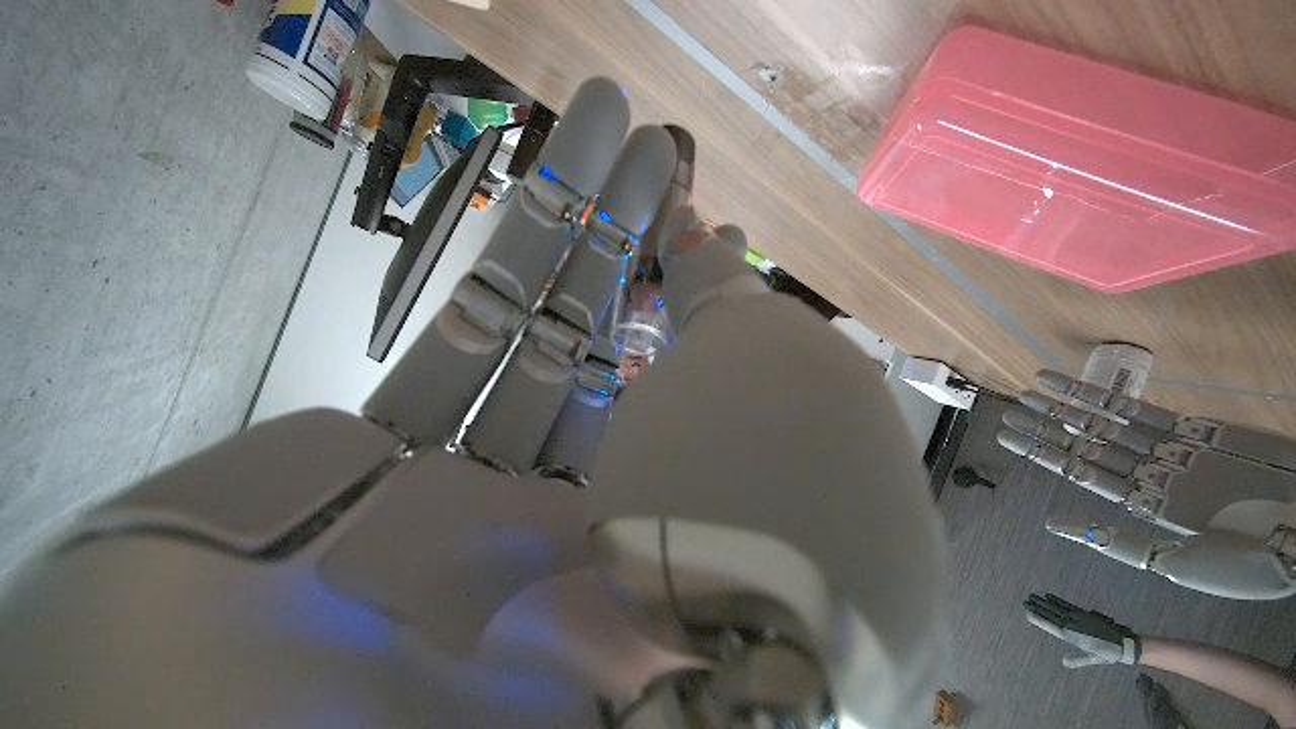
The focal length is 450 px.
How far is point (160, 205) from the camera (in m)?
0.859
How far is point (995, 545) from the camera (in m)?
1.776
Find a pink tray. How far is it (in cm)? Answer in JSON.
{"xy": [1094, 163], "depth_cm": 23.8}
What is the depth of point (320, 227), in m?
1.945
